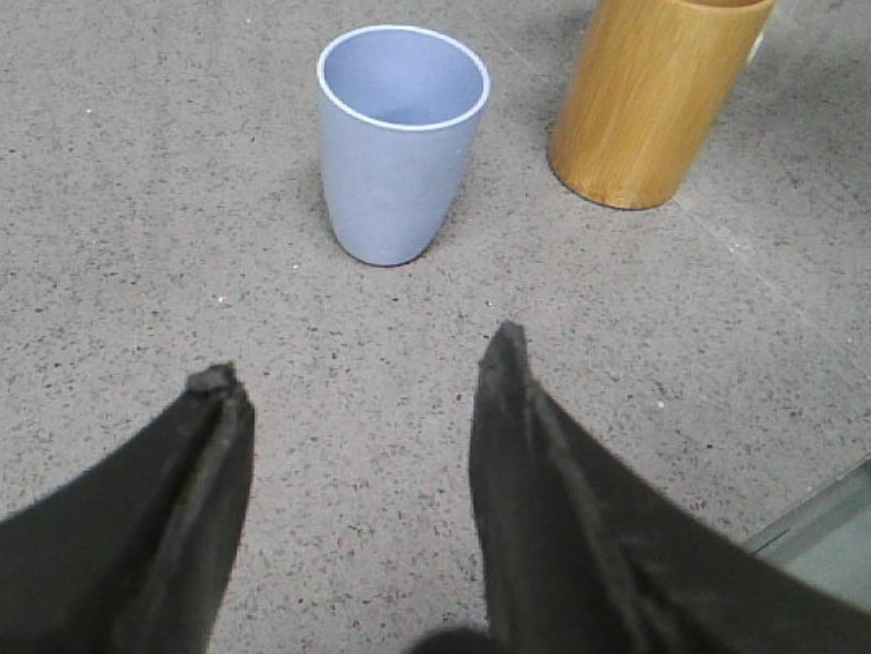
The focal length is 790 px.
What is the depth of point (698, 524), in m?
0.08
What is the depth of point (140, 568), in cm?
7.3
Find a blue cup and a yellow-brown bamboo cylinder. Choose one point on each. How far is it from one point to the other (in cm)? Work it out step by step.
Blue cup: at (404, 91), depth ≈ 40.6 cm
Yellow-brown bamboo cylinder: at (664, 59), depth ≈ 39.5 cm
Offset in the image plane ≈ 12.9 cm
Depth offset = 40.6 − 39.5 = 1.1 cm
Straight-line distance = √(offset in the image plane² + depth offset²) = √(12.9² + 1.1²) = 12.9 cm
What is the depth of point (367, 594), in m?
0.31
